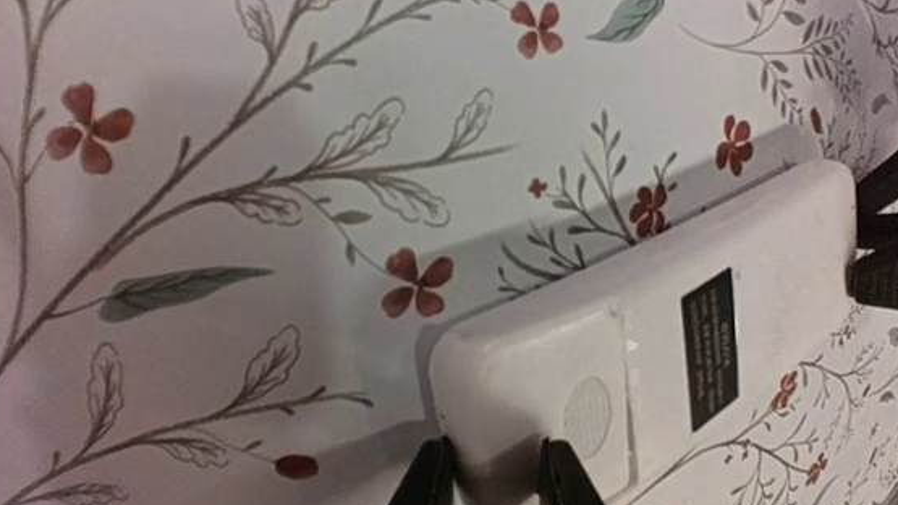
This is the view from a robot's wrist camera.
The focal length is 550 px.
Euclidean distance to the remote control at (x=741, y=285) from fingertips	67 mm
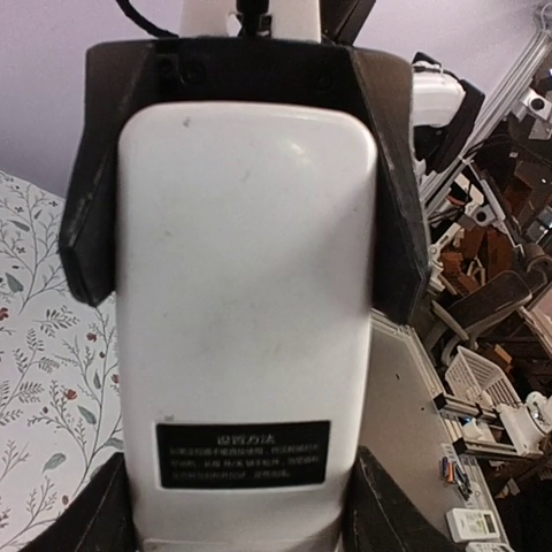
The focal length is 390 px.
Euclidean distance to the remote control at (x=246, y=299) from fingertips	50 mm
